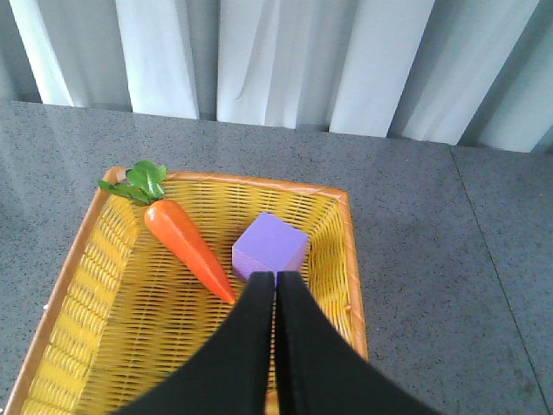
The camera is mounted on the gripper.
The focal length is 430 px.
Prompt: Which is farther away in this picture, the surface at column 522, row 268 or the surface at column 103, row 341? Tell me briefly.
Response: The surface at column 522, row 268, it's more distant.

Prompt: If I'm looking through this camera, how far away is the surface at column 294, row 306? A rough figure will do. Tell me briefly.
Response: Looks like 9 centimetres.

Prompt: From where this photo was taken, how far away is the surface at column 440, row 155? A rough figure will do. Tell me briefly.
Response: I'd estimate 69 centimetres.

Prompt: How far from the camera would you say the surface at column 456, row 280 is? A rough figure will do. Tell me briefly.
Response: Estimated at 54 centimetres.

